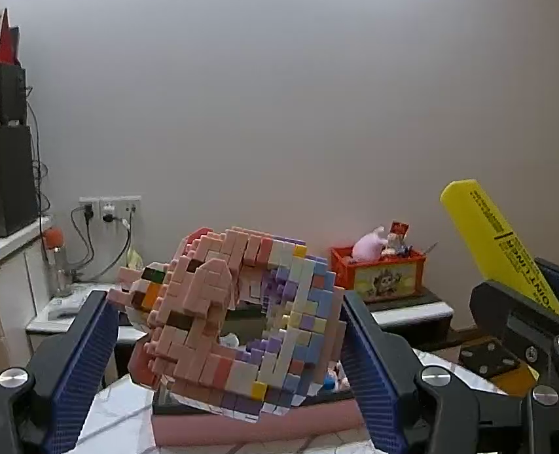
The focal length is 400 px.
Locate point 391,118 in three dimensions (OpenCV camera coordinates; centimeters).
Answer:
(45.7, -42.2, 152.6)

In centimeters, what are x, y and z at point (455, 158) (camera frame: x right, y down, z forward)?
(77.0, -27.7, 161.4)

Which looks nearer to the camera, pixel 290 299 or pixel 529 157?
pixel 290 299

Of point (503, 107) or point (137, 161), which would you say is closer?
point (137, 161)

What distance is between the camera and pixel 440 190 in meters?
1.63

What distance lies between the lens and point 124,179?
1.41 meters

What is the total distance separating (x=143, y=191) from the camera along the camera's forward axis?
142.8 cm

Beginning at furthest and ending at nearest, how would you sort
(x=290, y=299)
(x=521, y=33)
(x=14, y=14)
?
(x=521, y=33) → (x=14, y=14) → (x=290, y=299)

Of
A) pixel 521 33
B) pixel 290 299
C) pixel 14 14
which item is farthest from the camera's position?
pixel 521 33

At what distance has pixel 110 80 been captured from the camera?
131.3 centimetres

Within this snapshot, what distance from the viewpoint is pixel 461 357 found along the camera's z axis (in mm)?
1659

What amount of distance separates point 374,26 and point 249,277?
1.60 meters

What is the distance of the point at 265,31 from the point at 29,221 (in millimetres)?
1119

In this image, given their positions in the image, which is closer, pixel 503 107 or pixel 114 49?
pixel 114 49

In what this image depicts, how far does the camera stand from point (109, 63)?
4.260 feet

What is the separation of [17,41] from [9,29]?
0.221 feet

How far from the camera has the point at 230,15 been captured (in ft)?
4.38

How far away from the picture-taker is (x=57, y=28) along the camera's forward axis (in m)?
1.23

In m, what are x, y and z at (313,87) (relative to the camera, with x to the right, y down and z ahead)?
(0.136, -0.516, 1.447)

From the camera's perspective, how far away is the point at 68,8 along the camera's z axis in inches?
47.90

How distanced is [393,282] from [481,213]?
1357 millimetres

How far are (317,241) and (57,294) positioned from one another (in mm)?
1012

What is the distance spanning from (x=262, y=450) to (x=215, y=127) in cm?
121.9
